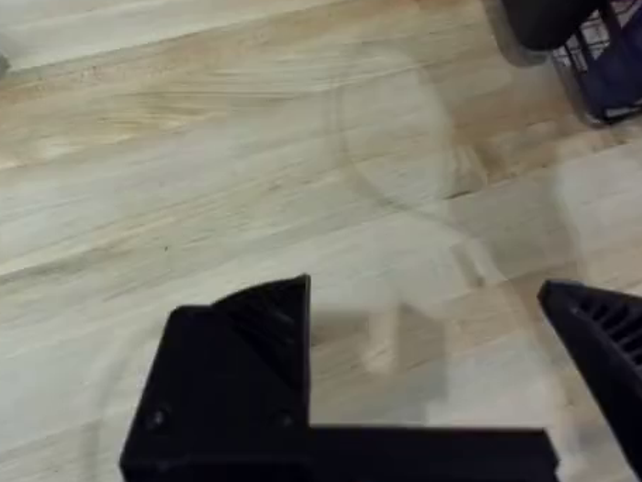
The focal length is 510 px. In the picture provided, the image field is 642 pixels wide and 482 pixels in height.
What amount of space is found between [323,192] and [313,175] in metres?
0.019

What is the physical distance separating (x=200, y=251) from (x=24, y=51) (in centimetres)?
25.9

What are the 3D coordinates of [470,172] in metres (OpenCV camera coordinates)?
(0.146, -0.066, 0.503)

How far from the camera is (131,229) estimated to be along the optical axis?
0.453m

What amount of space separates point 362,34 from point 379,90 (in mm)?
65

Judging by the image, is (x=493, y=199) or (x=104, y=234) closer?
(x=104, y=234)

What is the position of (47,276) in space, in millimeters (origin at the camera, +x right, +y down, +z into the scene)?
(-235, 31, 435)

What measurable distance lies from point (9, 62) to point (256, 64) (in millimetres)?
232

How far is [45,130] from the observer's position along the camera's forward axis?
1.531 feet

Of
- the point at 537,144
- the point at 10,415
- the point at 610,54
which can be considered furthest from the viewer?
the point at 537,144

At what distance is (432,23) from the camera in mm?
540

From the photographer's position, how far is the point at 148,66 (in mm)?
493

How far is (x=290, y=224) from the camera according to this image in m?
0.470

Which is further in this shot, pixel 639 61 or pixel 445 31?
pixel 445 31

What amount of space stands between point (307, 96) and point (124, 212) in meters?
0.205

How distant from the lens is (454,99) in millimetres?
521

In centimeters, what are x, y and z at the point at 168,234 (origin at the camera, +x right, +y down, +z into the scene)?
(-13.6, -0.6, 45.5)

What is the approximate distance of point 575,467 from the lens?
0.444m

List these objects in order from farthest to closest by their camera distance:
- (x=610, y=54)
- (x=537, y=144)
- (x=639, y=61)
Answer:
(x=537, y=144) > (x=610, y=54) > (x=639, y=61)

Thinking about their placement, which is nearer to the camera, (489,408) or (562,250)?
(489,408)

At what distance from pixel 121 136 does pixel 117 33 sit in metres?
0.109

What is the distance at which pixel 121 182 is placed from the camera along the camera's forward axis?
46.2 cm

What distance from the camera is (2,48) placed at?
1.581 ft
